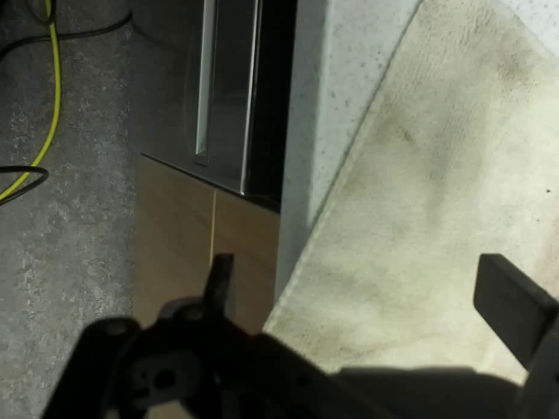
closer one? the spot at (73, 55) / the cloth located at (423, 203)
the cloth located at (423, 203)

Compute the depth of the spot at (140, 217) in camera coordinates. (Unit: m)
0.875 meters

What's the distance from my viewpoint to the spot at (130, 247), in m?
1.043 meters

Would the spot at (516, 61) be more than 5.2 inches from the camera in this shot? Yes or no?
yes

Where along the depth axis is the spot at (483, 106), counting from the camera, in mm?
206 millimeters

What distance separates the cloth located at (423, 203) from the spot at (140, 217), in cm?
75.4 centimeters

